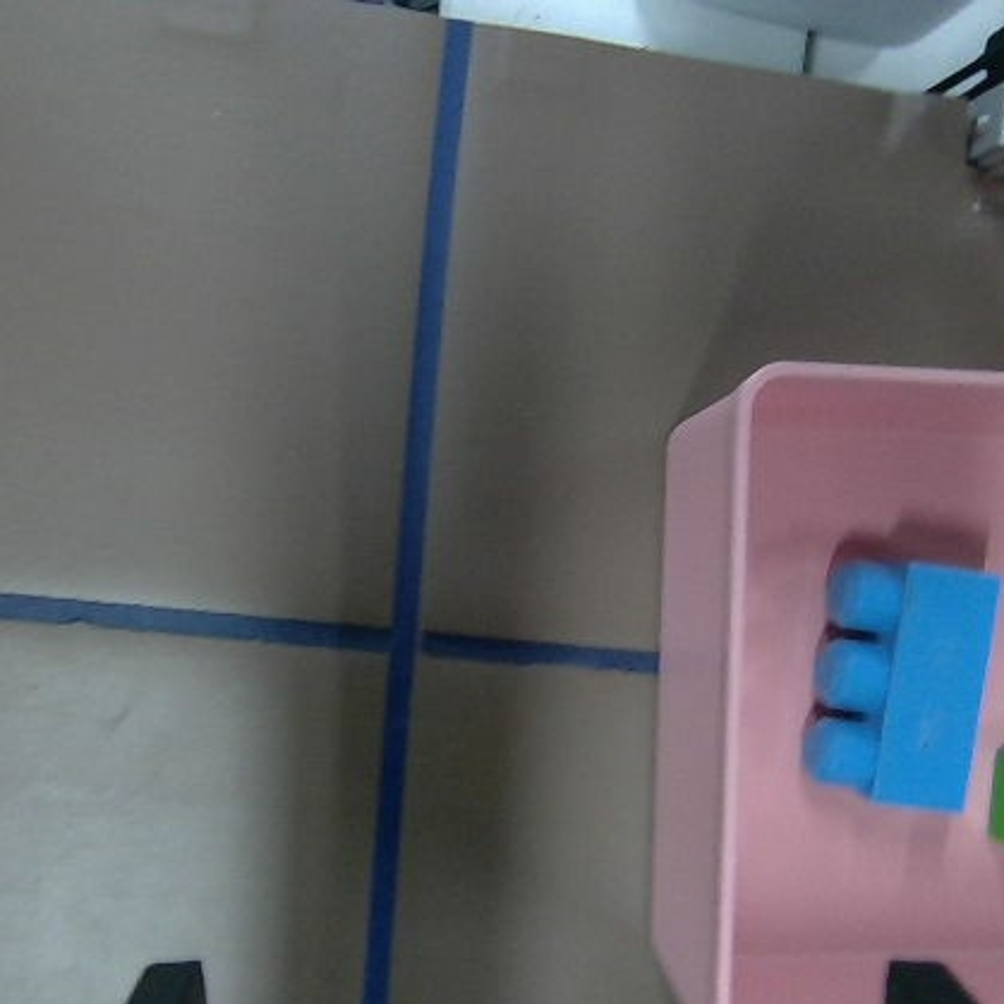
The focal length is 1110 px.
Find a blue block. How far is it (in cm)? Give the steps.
Position in the image: (899, 681)
Edges: (880, 801), (918, 565)
Size in the image = √((918 − 880)² + (801 − 565)²) = 239 px
Real size ≈ 9.6 cm
Distance from the camera = focal length × real size / size in the image = 1110 × 9.6 / 239 = 44.6 cm
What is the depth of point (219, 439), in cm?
44.9
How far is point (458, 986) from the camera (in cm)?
48.3
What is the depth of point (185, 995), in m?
0.14
